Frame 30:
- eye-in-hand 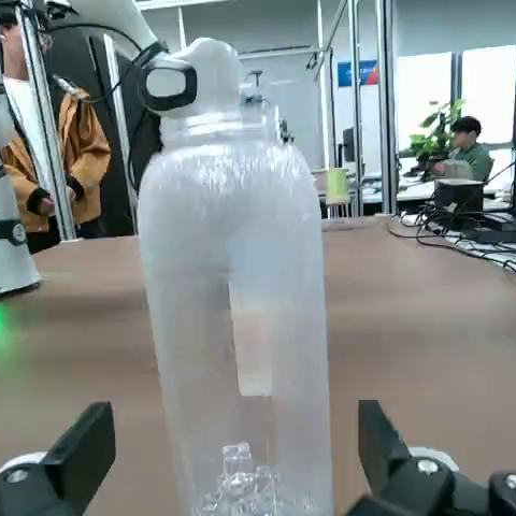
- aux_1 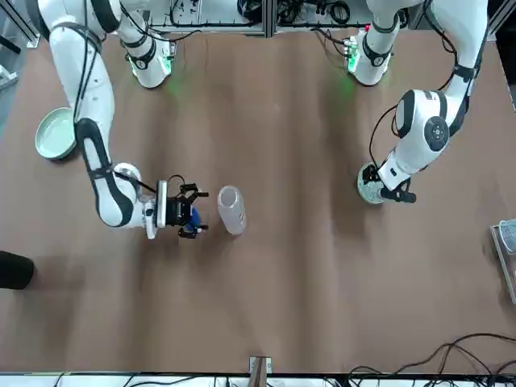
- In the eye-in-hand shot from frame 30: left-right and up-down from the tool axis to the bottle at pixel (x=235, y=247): Left by 3 mm / up by 57 mm
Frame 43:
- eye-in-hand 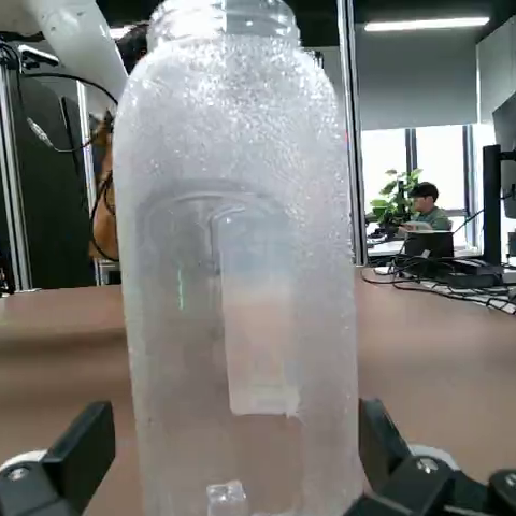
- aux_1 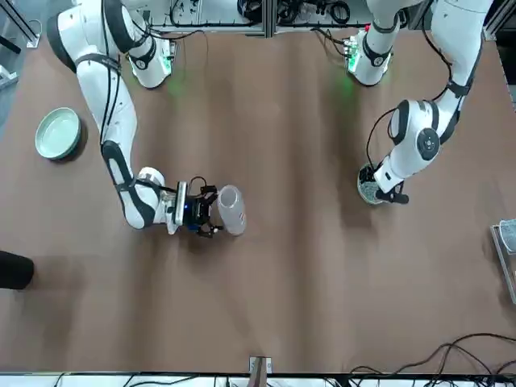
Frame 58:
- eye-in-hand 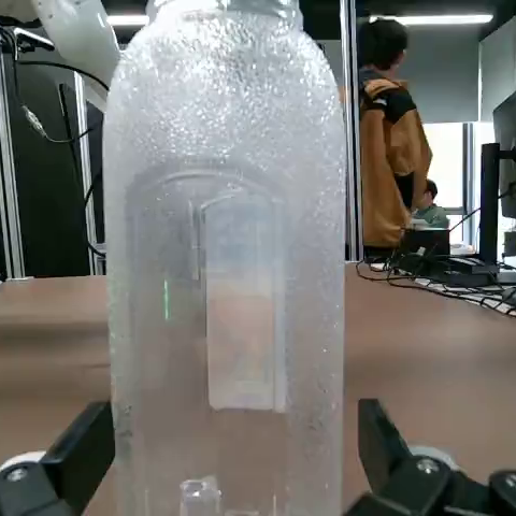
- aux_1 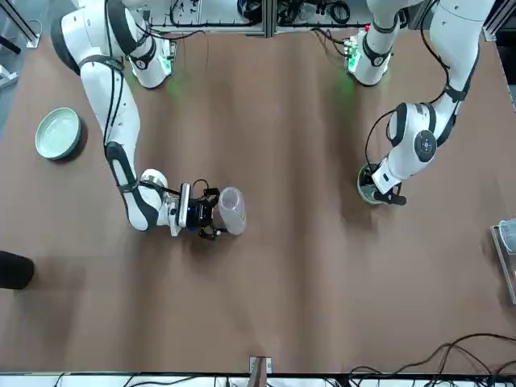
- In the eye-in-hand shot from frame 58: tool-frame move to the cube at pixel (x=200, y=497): Left by 11 mm / down by 18 mm / back by 26 mm
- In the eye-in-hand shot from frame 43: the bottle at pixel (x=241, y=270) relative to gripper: Right by 2 mm / up by 54 mm / back by 17 mm
